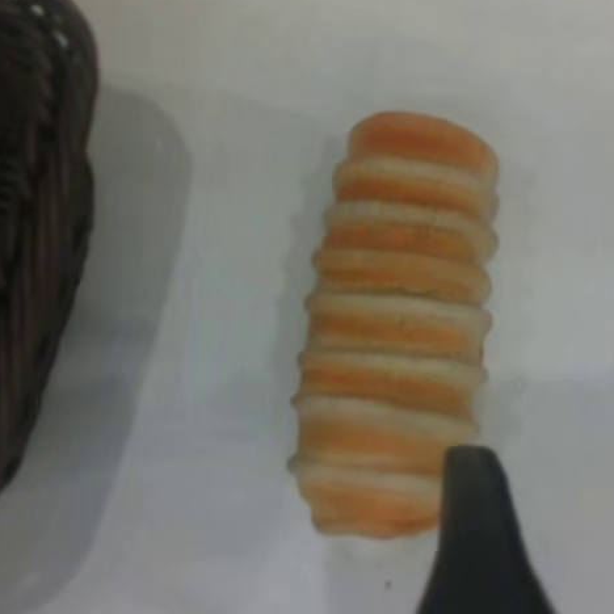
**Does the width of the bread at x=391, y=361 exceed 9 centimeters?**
no

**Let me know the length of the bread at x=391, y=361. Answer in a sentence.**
Measured end to end, the bread at x=391, y=361 is approximately 14.4 centimeters.

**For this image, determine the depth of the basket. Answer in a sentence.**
The estimated depth of the basket from the camera is 24.3 centimeters.

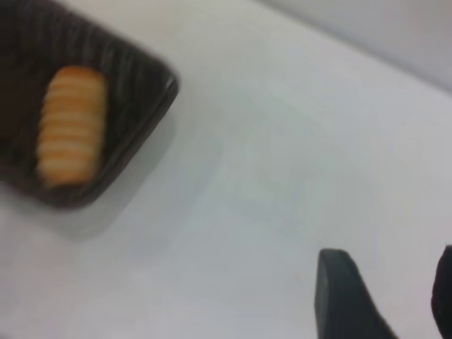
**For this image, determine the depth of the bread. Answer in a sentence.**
The estimated depth of the bread from the camera is 44.2 centimeters.

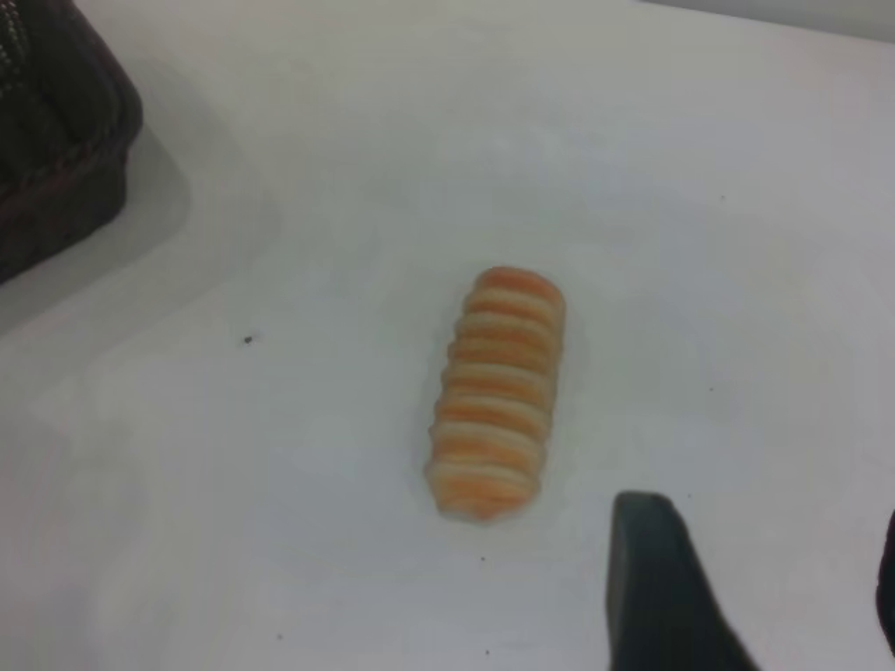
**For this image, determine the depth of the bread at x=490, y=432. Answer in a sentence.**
The estimated depth of the bread at x=490, y=432 from the camera is 43.7 centimeters.

